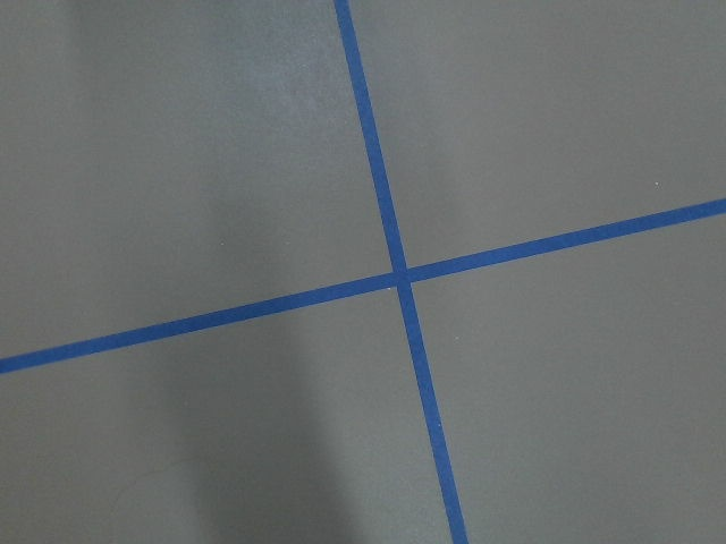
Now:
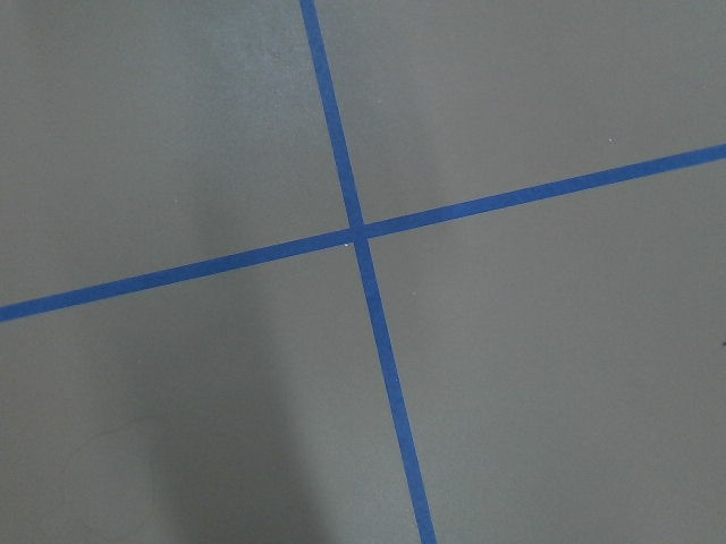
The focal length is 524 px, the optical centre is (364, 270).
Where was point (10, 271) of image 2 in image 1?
[60, 313]
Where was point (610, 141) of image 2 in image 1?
[656, 185]
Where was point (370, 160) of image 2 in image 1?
[413, 204]
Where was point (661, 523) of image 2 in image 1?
out of view
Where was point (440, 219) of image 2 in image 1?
[483, 263]
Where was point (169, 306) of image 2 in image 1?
[214, 349]
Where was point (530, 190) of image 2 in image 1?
[574, 235]
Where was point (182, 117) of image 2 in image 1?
[227, 161]
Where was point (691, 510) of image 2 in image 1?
out of view
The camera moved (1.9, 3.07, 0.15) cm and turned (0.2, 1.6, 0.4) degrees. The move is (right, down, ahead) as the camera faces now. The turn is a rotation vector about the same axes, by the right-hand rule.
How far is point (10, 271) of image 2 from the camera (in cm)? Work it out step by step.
Same point in image 1: (60, 313)
Lens distortion: small
Corrected for the turn = (60, 313) rotated by (-0.2, -1.6, -0.4) degrees = (40, 318)
Disparity in y = 318 - 271 = 47 px
Pixels from centre = 318 - 270 = 48 px
Depth = (focal length * move down - pixels from centre * move ahead) / disparity = (524 * 3.07 - 48 * 0.15) / 47 = (1608.68 - 7.2) / 47 = 1601.48 / 47 = 34.1 cm
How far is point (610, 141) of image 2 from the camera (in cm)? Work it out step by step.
Same point in image 1: (656, 185)
Lens distortion: small
Corrected for the turn = (656, 185) rotated by (-0.2, -1.6, -0.4) degrees = (636, 186)
Disparity in y = 186 - 141 = 45 px
Pixels from centre = 186 - 270 = -84 px
Depth = (focal length * move down - pixels from centre * move ahead) / disparity = (524 * 3.07 - (-84) * 0.15) / 45 = (1608.68 - (-12.6)) / 45 = 1621.28 / 45 = 36.0 cm
